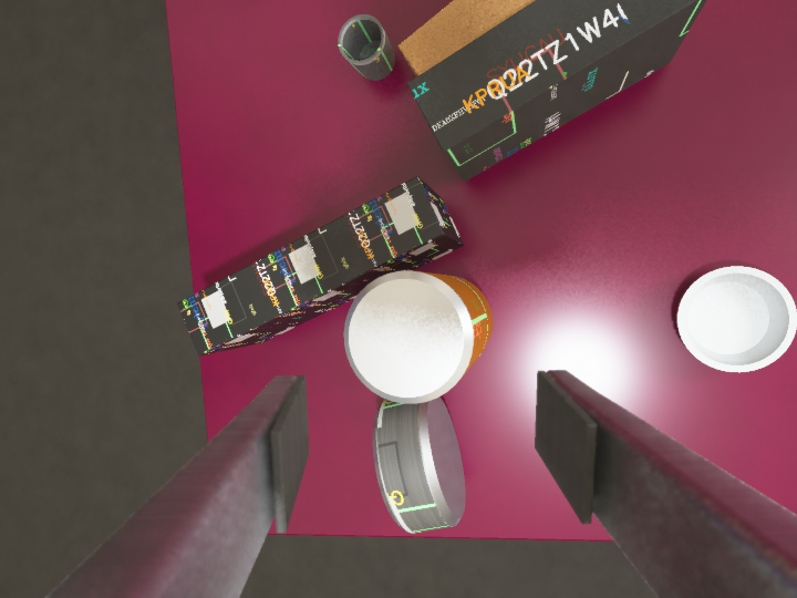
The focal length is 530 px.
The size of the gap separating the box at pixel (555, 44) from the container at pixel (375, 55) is 5 cm.
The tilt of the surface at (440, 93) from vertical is 90°.
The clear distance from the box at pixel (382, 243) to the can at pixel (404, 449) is 7 cm.
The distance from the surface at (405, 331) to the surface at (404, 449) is 8 cm.
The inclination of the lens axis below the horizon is 75°.
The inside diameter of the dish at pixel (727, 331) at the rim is 5 cm.
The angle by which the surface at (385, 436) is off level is 37°.
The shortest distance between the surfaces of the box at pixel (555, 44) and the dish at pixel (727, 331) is 13 cm.
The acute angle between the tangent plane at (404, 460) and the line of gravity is 74°.
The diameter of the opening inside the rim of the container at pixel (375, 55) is 3 cm.
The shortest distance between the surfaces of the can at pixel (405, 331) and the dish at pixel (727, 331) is 11 cm.
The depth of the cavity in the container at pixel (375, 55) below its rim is 3 cm.
